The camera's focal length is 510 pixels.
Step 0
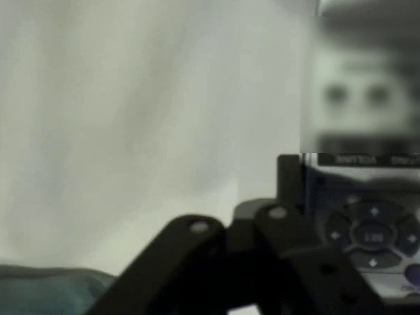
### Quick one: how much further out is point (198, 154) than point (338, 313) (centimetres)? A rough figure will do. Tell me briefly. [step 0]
About 15 centimetres further away.

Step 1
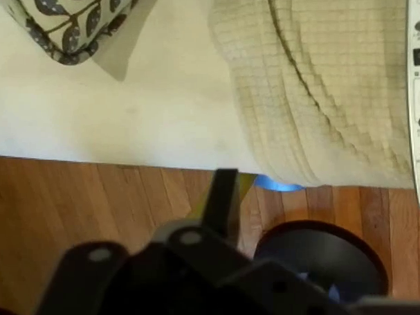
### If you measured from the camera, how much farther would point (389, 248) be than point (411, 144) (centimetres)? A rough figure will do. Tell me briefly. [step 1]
84 centimetres behind.

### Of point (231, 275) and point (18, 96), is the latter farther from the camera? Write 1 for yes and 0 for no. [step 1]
1

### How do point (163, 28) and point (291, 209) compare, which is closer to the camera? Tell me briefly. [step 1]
Looks like point (163, 28).

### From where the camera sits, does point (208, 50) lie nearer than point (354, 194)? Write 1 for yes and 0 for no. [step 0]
0

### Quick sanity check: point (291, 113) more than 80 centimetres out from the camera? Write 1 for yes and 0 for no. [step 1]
0

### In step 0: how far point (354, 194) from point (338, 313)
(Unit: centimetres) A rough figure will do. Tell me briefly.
Around 8 centimetres, point to point.

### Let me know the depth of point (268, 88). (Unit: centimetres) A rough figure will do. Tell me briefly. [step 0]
Roughly 22 centimetres from the viewpoint.

